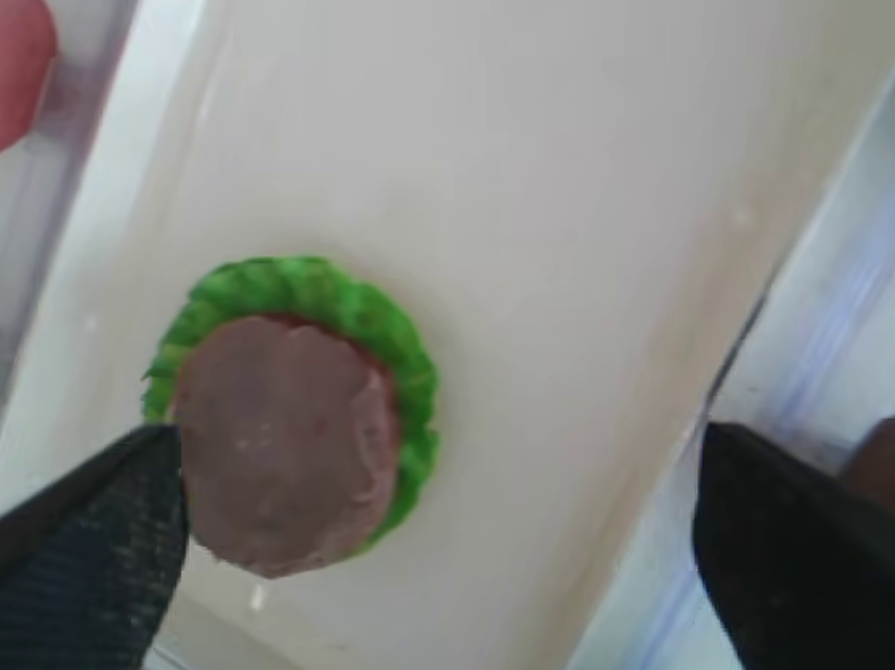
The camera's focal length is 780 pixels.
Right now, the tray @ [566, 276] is 0.165 meters from the gripper tips.
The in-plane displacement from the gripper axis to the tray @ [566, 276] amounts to 0.046 meters to the right and 0.021 meters down.
